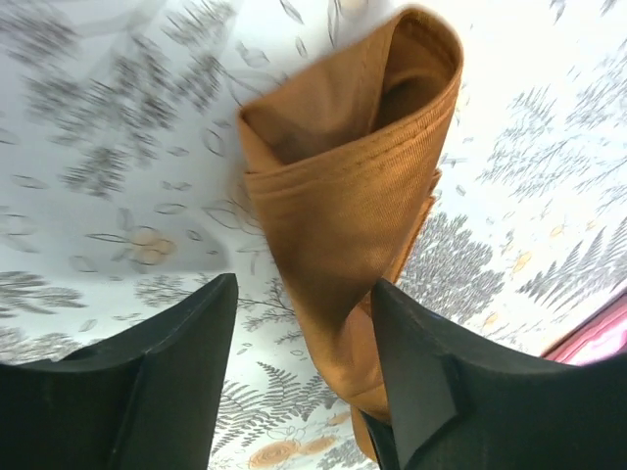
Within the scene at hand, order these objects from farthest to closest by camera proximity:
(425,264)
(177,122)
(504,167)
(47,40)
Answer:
1. (425,264)
2. (504,167)
3. (177,122)
4. (47,40)

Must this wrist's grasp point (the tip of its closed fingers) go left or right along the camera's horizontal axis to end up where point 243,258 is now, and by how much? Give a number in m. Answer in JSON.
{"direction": "left", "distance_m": 0.024}

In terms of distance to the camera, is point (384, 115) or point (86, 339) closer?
point (384, 115)

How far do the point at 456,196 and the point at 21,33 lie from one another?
16.6cm

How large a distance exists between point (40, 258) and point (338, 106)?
0.355 feet

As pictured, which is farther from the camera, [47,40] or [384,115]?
[384,115]

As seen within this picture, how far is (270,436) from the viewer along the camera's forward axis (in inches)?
10.63

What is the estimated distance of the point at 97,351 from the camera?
0.077m

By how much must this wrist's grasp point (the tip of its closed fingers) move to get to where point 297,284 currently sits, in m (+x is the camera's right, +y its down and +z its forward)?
(-0.002, -0.002, -0.014)

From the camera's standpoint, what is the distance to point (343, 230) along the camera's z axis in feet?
0.394

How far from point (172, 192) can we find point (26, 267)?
0.177ft

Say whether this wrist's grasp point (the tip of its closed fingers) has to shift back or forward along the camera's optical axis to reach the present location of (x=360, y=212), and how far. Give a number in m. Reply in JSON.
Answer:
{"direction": "back", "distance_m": 0.033}

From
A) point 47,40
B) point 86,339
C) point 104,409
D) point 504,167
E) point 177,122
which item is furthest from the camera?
point 504,167

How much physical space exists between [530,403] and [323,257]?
0.083 m

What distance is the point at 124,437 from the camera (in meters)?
0.063

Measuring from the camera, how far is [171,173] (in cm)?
12.3

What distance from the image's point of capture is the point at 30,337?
14.4cm

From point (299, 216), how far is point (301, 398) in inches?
6.79

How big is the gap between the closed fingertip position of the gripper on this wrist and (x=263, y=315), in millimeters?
44

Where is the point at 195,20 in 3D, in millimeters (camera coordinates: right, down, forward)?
(-29, -57, 99)

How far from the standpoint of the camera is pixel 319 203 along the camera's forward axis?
0.372 ft

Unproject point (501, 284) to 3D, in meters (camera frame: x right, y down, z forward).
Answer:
(0.128, 0.030, 0.250)

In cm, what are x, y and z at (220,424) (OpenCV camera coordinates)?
(-5.2, 11.4, 23.5)

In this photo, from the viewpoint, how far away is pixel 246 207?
141 mm

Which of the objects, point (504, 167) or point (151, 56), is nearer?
point (151, 56)

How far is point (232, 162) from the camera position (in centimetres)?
12.8

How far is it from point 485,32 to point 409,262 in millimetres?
108
